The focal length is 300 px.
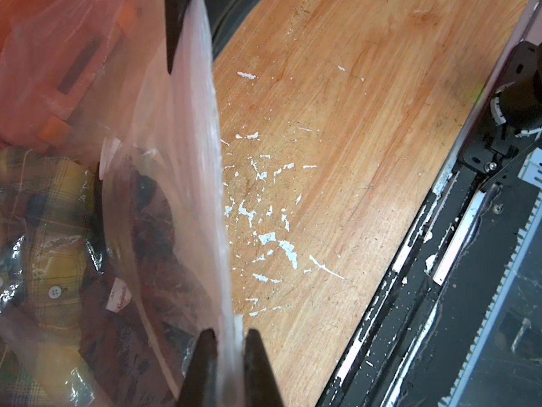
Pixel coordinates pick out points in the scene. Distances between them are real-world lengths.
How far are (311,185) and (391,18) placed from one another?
0.276 meters

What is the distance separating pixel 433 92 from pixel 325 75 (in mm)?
153

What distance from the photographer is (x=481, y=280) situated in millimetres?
422

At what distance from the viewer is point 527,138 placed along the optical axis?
447mm

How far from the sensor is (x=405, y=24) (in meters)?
0.462

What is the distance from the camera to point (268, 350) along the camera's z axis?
0.387 metres

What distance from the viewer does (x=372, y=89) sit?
1.458 ft

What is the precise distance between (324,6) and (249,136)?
9.04 inches

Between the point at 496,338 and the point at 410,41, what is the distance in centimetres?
38.7

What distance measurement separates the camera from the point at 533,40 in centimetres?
47.5

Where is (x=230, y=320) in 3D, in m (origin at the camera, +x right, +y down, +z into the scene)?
(-0.013, 0.032, 0.090)

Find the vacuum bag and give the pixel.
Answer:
(158,205)

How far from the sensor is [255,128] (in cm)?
42.0

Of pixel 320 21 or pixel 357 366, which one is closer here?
pixel 357 366

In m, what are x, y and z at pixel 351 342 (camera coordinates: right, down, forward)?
(0.096, 0.159, 0.401)

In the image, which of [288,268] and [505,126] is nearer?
[288,268]

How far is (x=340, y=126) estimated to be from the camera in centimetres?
43.2
